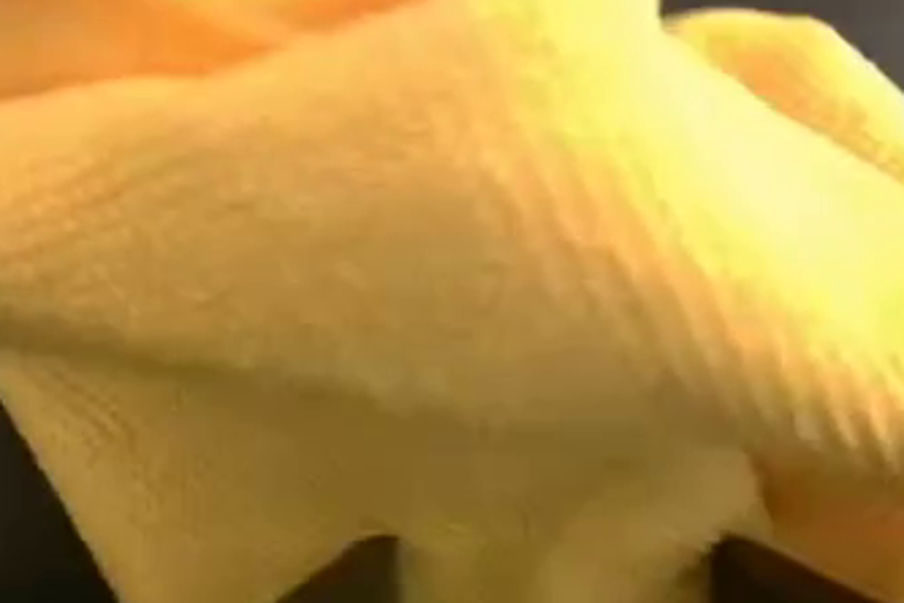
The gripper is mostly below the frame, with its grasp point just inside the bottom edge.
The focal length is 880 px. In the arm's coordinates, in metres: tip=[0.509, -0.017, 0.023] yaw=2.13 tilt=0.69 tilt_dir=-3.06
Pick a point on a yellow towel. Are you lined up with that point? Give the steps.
Yellow towel: pixel (506, 272)
Where the gripper would land if it went straight down: (563, 576)
Error right in the image ≈ -0.021 m
Error up in the image ≈ 0.024 m
Image right, in the arm's axes = (cos(yaw), sin(yaw)) = (cos(2.13), sin(2.13)) = (-0.531, 0.848)
Image up, in the arm's axes = (-sin(yaw), cos(yaw)) = (-0.848, -0.531)
Move = error right × image right + error up × image up = -0.021 × (-0.531, 0.848) + 0.024 × (-0.848, -0.531) = (-0.009, -0.031) m
Target = tip + move = (0.509, -0.017) + (-0.009, -0.031) = (0.500, -0.048) m
Distance to move = √((-0.009)² + (-0.031)²) = 0.032 m
Lined up (within 0.02 m)? 0.032 ≥ 0.02, so no
